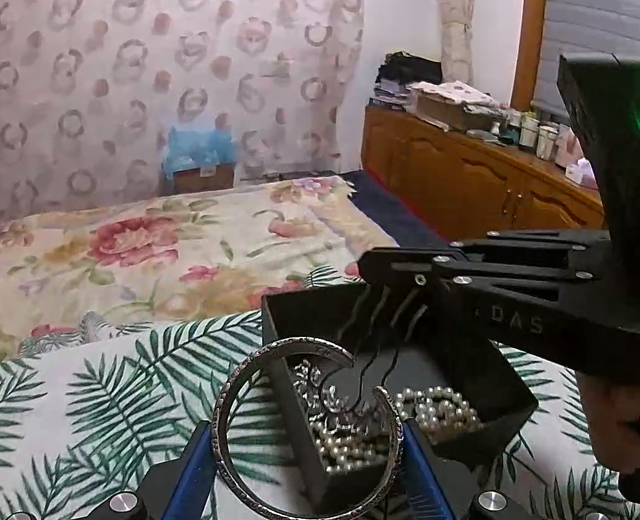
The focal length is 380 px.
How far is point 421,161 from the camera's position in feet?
6.10

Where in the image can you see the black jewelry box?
(501, 406)

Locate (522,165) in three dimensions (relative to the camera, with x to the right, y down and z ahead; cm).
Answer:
(78.9, -40.4, 132.2)

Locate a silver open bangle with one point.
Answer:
[248,493]

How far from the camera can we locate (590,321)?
0.09 m

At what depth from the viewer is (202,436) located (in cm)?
9.9

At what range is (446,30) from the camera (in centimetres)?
179.5

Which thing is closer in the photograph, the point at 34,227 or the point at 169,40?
the point at 34,227

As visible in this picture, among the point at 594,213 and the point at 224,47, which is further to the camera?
the point at 224,47

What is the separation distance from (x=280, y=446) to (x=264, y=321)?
0.08 meters

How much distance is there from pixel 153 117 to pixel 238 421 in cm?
189.3

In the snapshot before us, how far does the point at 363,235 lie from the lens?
3.633 feet

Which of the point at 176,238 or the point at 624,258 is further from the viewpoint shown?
the point at 176,238

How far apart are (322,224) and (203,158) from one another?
0.98 metres

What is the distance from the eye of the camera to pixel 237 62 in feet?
5.81

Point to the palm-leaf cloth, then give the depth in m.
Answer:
(93,418), 0.202 m

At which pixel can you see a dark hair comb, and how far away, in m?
(375, 308), 0.262 m

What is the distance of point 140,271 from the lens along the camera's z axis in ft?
2.83

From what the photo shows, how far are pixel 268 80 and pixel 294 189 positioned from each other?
904 mm

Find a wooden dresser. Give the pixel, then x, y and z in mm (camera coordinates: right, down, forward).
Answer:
(483, 183), at (696, -350, 1519)

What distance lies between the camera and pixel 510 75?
167.8 centimetres

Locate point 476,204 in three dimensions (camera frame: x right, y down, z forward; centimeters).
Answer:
(68.0, -26.2, 156.6)
